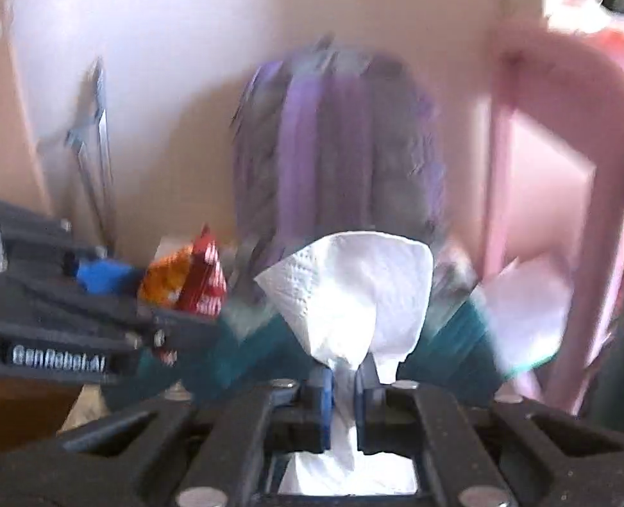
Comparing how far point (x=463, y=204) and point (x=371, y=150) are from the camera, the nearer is point (x=371, y=150).
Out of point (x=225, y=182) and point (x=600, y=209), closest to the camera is point (x=600, y=209).
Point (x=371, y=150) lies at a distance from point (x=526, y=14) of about 35.2 cm.
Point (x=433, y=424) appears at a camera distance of 7.8 cm.
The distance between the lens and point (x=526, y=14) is 65.1 cm.
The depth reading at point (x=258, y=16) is 80.5 cm.
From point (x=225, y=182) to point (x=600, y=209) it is 72.0 cm.
